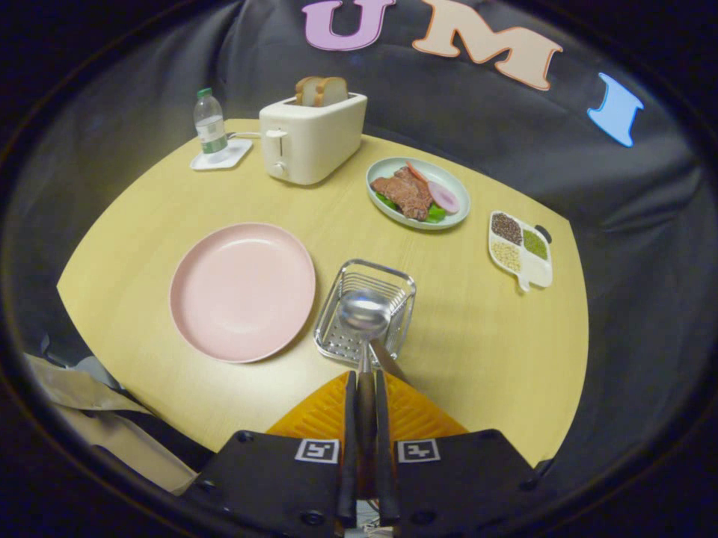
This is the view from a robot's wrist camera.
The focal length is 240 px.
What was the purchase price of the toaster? The photo cannot show its price.
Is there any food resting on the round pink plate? No, the pink plate is empty.
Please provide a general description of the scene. A light wooden table stands before dark fabric, on which large colored letters are mounted. The table holds a white toaster with bread, a bottle on a small white dish, a pink plate, a dish of what appears to be meat with garnishes, a metal basket, and a divided white dish with small grains or beads. In the foreground, a black and orange gripper holds a utensil over the metal basket.
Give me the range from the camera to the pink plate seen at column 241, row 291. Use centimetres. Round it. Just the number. 31
